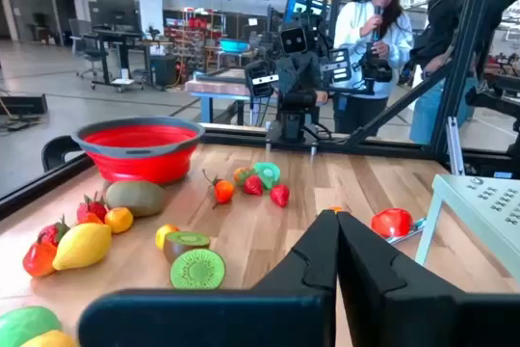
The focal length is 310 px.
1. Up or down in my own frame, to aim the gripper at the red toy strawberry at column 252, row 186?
Down
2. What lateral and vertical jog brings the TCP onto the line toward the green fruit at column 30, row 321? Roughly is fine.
Left 217 mm, then down 127 mm
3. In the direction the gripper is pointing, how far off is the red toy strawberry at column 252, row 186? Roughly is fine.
About 342 mm
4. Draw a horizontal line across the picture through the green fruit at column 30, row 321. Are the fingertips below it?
No
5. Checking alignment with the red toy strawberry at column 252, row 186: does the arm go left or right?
Left
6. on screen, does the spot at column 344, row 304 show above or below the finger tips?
Below
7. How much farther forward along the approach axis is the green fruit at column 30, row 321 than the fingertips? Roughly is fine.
About 84 mm
